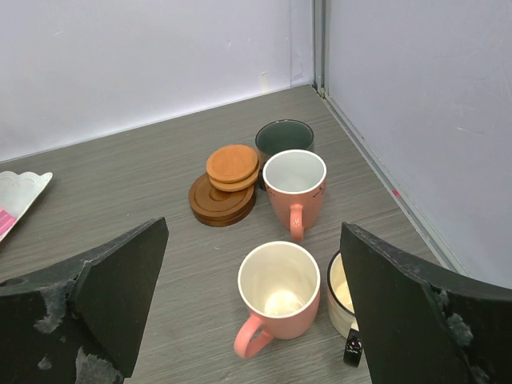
Q1. Suppose the dark green mug at (x=282, y=135) is slid to the right in the camera's view while the gripper stays still. Relative to the gripper, is the dark green mug at (x=282, y=135) moving away from it or toward it?
A1. Away from it.

Q2. If the gripper was sweeping rightward in the camera view to line up with the dark green mug at (x=282, y=135) and stopped now, which describes its error, stopped short or overshot?
A2. Stopped short.

